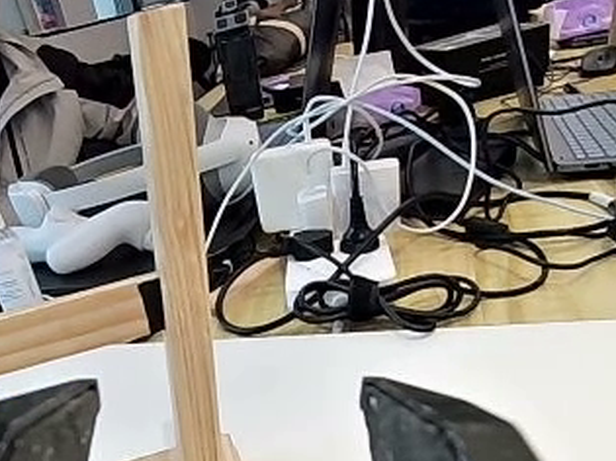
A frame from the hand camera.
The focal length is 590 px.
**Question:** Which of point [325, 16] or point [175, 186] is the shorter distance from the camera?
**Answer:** Point [175, 186]

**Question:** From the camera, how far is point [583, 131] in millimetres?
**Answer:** 784 mm

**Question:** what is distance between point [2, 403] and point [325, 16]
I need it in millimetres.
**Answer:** 850 mm

